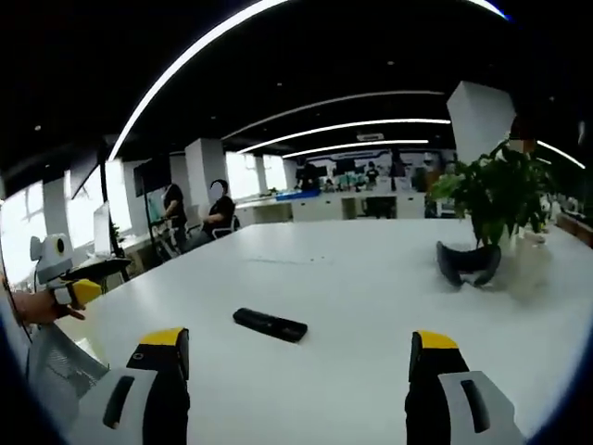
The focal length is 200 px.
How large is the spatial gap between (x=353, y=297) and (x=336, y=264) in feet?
0.562

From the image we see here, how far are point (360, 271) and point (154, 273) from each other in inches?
30.67

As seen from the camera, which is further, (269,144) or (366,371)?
(269,144)

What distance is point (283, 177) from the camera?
5.382 m

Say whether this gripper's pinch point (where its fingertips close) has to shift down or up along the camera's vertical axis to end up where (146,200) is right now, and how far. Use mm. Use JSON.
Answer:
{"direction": "up", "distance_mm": 415}

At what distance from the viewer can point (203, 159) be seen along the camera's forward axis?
3285 mm

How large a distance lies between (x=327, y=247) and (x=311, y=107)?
10.803 feet

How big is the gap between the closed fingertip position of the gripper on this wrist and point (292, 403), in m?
0.151

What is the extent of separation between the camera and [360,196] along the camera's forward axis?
2.697 meters

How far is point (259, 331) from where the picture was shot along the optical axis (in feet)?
1.035

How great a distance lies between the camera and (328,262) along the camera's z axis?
1.878 ft

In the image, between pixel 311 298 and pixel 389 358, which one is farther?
pixel 311 298

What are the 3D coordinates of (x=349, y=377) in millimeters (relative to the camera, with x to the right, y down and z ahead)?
(67, 181, 200)

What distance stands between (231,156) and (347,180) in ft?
10.294

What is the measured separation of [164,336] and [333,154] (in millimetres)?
5663

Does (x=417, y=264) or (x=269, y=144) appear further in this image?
(x=269, y=144)

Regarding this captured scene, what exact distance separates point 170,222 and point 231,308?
215.8 centimetres

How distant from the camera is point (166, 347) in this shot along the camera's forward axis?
67mm

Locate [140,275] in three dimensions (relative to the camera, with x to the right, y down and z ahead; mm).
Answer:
(-676, 161, 630)

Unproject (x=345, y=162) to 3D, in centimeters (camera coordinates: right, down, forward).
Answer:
(126.2, -202.2, 485.7)

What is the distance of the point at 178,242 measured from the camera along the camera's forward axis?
2.104m

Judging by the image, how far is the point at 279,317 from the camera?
0.353 metres

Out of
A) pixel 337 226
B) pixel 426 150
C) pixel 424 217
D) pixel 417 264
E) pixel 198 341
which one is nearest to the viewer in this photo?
pixel 198 341

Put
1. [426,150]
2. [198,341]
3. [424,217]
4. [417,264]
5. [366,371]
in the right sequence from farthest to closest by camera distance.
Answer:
1. [426,150]
2. [424,217]
3. [417,264]
4. [198,341]
5. [366,371]

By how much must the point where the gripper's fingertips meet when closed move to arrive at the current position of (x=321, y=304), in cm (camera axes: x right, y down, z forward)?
(3.7, 7.7, 24.8)

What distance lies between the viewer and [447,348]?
65mm

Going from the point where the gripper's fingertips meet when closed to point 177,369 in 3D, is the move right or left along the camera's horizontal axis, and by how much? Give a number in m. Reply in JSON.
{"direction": "left", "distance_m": 0.064}
